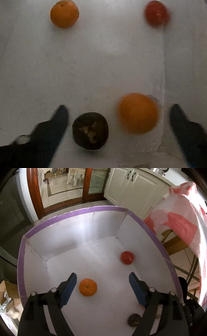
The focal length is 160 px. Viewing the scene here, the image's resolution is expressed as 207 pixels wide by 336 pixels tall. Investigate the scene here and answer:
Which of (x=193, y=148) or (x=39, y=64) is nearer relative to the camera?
(x=193, y=148)

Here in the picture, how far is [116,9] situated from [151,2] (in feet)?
0.189

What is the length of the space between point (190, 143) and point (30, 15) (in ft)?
0.861

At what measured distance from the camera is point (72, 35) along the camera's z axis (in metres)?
0.217

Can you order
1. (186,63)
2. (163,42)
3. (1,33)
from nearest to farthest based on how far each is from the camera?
1. (186,63)
2. (1,33)
3. (163,42)

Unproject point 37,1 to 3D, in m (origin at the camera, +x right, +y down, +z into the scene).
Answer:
(-0.114, -0.134, 0.231)

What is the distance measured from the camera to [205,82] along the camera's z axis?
12.7 centimetres

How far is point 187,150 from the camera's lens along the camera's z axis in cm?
7.9

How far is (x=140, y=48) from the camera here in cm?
21.5

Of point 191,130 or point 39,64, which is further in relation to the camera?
point 39,64

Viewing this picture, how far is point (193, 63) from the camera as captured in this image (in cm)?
15.0

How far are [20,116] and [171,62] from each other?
8.11 inches

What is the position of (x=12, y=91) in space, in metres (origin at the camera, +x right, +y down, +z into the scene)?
(-0.123, 0.013, 0.194)

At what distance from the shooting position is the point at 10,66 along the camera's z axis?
202mm

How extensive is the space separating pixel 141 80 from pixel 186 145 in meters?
0.130

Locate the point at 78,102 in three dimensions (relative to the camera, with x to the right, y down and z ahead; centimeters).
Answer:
(-3.1, 2.3, 19.4)

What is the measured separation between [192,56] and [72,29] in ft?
0.531

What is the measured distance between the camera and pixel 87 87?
7.85 inches

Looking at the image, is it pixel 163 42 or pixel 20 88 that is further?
pixel 163 42

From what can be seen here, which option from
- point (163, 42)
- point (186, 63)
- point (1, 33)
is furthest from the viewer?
point (163, 42)

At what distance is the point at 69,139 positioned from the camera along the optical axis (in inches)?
7.17

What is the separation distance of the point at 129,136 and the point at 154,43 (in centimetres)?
13.3

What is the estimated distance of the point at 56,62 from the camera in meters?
0.206
